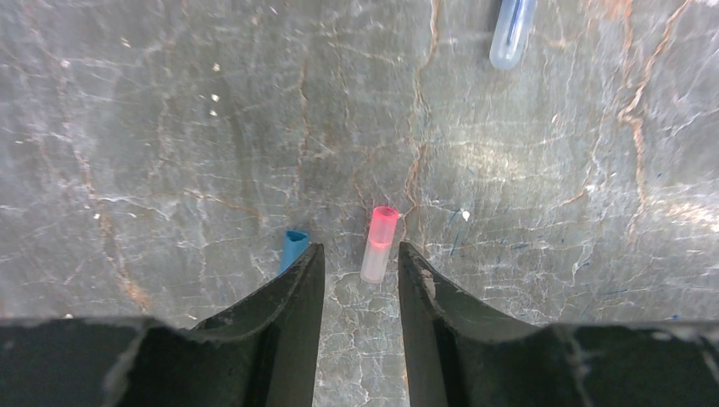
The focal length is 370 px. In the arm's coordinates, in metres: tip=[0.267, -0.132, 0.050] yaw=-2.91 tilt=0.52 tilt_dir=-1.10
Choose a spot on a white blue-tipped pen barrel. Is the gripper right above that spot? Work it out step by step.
White blue-tipped pen barrel: pixel (510, 34)
Spot straight below the gripper: (371, 212)
Offset right in the image ≈ 0.054 m
Offset up in the image ≈ 0.082 m
Image right, in the arm's axes = (cos(yaw), sin(yaw)) = (cos(-2.91), sin(-2.91)) = (-0.973, -0.230)
Image up, in the arm's axes = (-sin(yaw), cos(yaw)) = (0.230, -0.973)
Move = offset right × image right + offset up × image up = 0.054 × (-0.973, -0.230) + 0.082 × (0.230, -0.973) = (-0.034, -0.092) m
Goal = tip + move = (0.267, -0.132) + (-0.034, -0.092) = (0.233, -0.224) m
Length of the move = √((-0.034)² + (-0.092)²) = 0.098 m
Lined up (within 0.02 m)? 0.098 ≥ 0.02, so no
